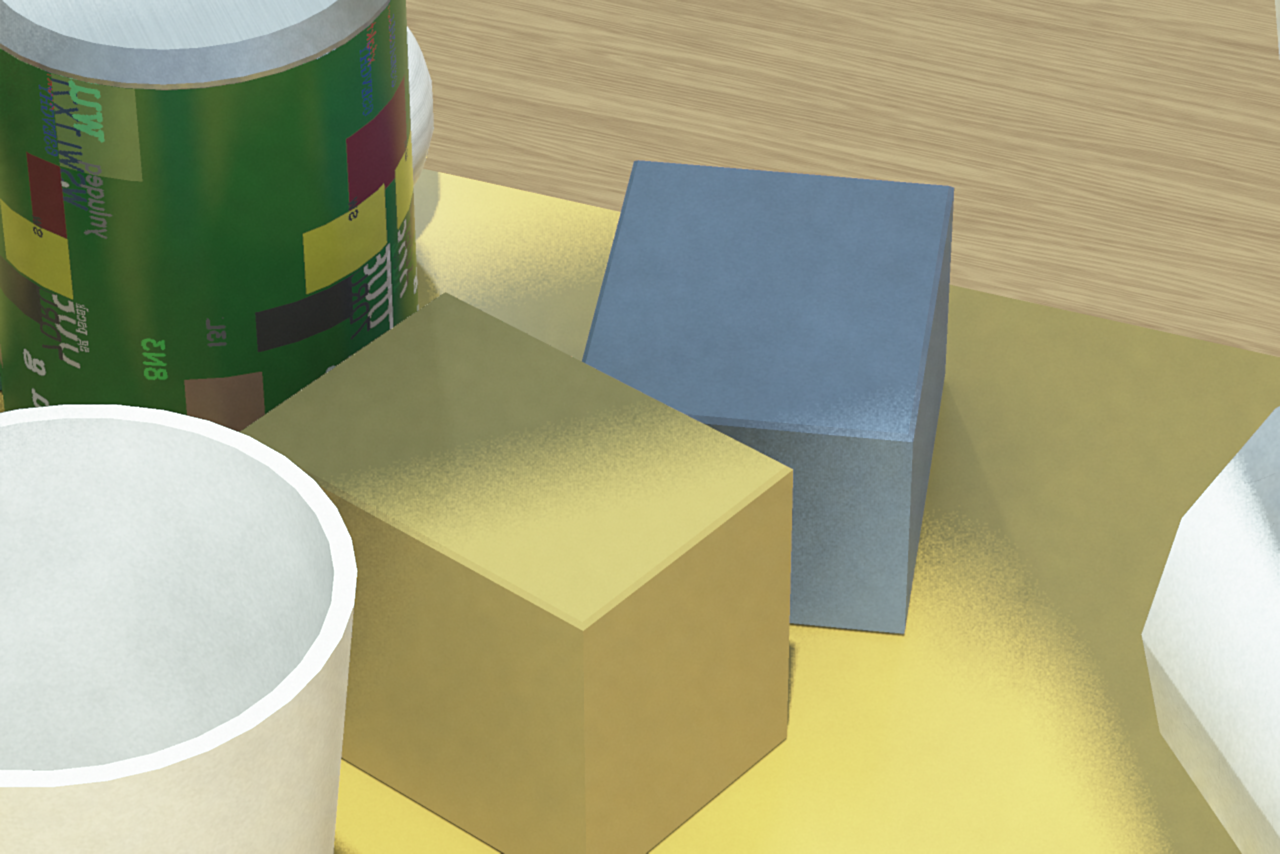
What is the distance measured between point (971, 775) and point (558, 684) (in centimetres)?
8.5

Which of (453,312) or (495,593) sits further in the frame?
(453,312)

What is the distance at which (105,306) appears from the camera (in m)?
0.76

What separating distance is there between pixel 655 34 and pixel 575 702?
5.518 ft

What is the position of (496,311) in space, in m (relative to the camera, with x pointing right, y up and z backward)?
(-0.027, 0.022, -0.856)

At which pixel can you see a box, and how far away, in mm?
[545,585], 701 mm

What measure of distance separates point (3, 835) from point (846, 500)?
21.4cm

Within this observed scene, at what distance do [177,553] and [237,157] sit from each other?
0.10 meters

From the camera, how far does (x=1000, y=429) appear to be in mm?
827

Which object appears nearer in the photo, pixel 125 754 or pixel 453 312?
pixel 125 754

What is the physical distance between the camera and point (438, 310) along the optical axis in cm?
75.7

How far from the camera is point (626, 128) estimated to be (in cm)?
230.0

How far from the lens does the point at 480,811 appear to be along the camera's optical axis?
2.417ft

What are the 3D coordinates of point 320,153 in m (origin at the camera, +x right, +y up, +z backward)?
(-0.052, 0.045, -0.745)

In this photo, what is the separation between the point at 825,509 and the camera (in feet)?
2.51

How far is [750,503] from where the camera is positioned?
71.8 centimetres

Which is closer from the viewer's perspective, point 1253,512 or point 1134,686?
point 1253,512

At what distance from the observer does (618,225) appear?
0.80m
